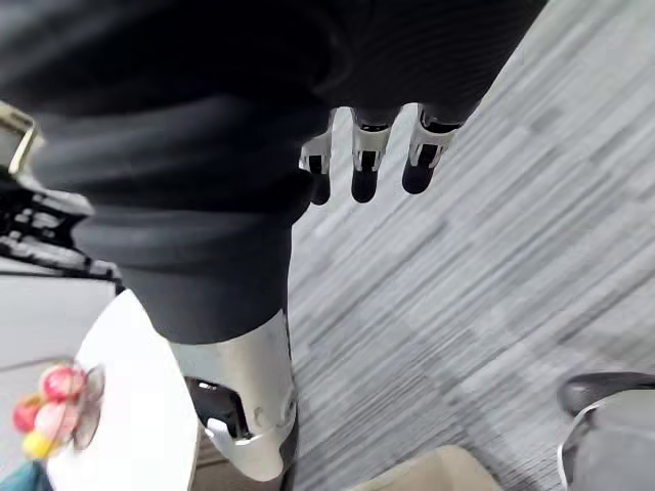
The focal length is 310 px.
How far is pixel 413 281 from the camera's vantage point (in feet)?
2.216

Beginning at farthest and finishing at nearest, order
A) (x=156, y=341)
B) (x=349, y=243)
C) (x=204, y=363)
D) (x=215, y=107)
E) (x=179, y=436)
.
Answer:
(x=349, y=243) > (x=156, y=341) > (x=179, y=436) > (x=204, y=363) > (x=215, y=107)

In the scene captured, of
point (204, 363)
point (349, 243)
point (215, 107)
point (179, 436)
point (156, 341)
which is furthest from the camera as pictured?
point (349, 243)

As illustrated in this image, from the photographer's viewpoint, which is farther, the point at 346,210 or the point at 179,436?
the point at 346,210

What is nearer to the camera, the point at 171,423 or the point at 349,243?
the point at 171,423

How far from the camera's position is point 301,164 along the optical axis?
152 millimetres

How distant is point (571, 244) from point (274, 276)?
0.649m

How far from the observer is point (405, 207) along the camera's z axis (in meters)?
0.749

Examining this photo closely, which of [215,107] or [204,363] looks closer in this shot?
[215,107]

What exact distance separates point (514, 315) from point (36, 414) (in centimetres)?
92.6

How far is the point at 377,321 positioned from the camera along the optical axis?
2.289ft

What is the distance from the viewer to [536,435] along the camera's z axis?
47.9 centimetres

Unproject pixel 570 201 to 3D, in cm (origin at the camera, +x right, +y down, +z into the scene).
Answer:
(45.0, -10.1, 55.2)

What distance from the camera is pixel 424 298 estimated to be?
2.137 ft

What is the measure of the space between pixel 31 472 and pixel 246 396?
841 millimetres

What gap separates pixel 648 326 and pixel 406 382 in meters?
0.385

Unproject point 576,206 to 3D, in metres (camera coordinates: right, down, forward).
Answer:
(0.455, -0.091, 0.545)

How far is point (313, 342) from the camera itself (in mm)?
781

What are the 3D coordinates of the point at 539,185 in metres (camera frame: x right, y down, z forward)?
(0.419, -0.136, 0.587)

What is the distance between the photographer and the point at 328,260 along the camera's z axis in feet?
2.745

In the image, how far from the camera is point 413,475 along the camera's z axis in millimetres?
439

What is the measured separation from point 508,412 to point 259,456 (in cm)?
58.3
